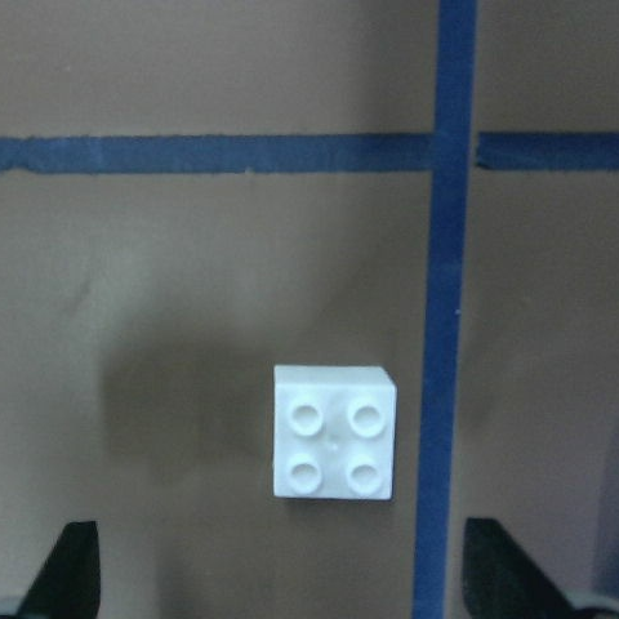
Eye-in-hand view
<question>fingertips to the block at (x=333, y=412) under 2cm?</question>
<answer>No.</answer>
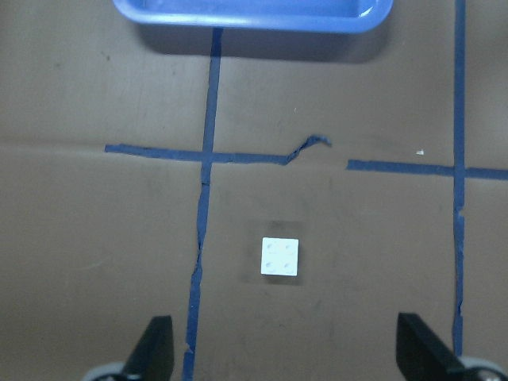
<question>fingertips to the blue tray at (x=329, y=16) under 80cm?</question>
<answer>Yes.</answer>
